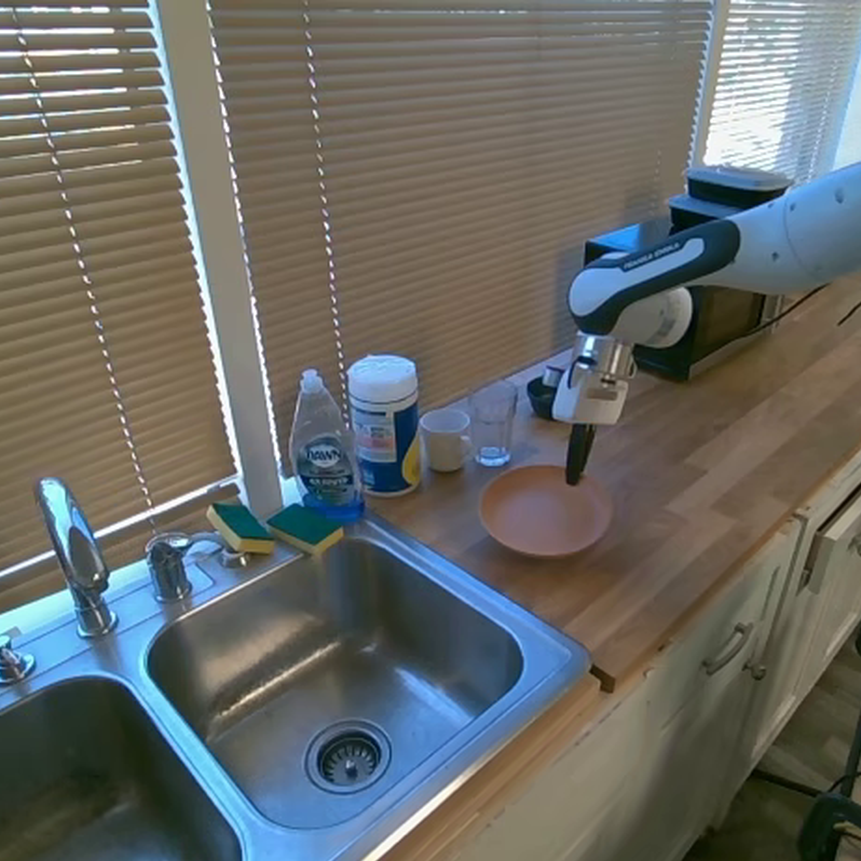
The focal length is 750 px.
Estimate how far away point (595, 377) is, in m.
1.083
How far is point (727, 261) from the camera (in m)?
0.832
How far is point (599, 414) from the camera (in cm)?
113.1
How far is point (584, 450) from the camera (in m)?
1.136
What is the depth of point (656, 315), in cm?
98.5
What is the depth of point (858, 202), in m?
0.736
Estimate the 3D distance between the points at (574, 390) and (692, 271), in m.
0.247
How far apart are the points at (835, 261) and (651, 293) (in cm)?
20.2
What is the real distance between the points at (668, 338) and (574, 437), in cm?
20.5
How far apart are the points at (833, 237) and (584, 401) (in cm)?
39.5
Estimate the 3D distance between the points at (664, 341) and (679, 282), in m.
0.160
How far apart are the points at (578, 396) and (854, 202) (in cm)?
41.5
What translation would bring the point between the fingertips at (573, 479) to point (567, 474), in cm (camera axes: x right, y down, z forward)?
-0.9, -0.9, -0.5
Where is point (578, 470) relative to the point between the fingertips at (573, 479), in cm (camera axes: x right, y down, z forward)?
0.6, -1.5, -1.7
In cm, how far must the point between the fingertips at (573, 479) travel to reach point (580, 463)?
3.4
